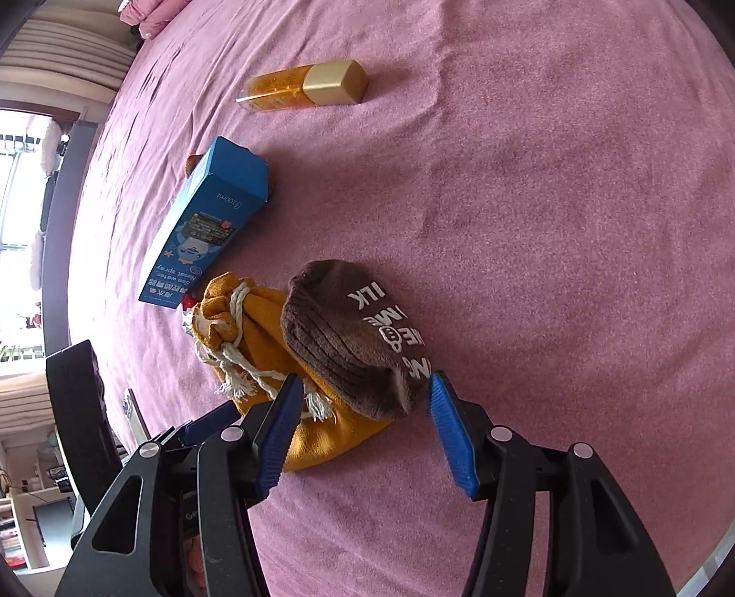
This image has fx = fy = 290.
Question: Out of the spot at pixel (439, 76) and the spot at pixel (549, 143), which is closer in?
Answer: The spot at pixel (549, 143).

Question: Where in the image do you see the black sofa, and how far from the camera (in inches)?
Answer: Can't see any black sofa.

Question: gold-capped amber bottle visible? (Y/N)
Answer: Y.

